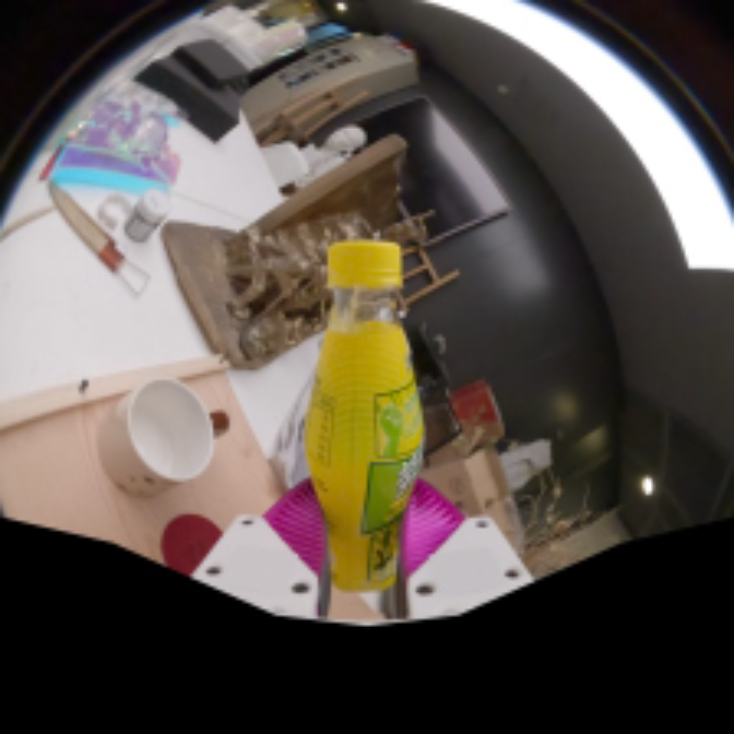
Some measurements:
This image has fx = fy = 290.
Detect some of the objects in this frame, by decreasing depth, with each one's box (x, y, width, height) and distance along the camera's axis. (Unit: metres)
- cardboard box: [419, 442, 105, 112], 0.723 m
- brown decorative sculpture: [161, 134, 245, 236], 0.393 m
- white mug: [98, 380, 131, 115], 0.227 m
- red round coaster: [161, 514, 62, 63], 0.198 m

